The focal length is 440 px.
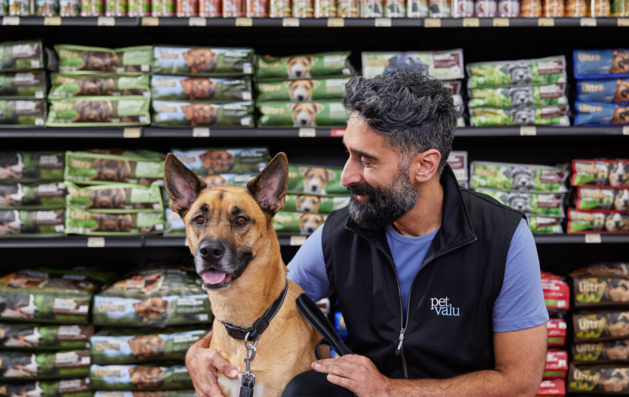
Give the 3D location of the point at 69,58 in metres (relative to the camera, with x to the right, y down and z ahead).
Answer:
(-1.44, -0.82, 2.57)

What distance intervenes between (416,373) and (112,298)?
1.75 metres

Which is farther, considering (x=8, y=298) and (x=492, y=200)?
(x=8, y=298)

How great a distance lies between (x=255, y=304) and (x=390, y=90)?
2.68 feet

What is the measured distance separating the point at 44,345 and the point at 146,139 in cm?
133

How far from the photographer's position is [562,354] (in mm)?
2510

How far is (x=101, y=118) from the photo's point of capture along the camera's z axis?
2.51 meters

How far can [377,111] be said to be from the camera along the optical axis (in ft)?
4.53

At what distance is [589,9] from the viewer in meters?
2.52

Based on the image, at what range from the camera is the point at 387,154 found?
1.43 metres

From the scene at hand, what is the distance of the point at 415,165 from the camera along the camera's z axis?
1468 mm

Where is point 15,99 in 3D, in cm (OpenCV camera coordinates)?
(-174, -58, 254)

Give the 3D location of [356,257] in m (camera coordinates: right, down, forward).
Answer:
(0.15, 0.21, 1.54)

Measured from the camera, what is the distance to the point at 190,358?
1.47 metres

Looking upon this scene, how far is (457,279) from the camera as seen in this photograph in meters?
1.42

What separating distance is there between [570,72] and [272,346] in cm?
264

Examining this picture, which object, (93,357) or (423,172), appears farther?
(93,357)

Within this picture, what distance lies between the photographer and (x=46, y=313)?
2430 millimetres

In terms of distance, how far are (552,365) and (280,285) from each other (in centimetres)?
191

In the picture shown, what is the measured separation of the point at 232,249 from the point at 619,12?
258 centimetres

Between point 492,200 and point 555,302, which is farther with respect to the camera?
point 555,302
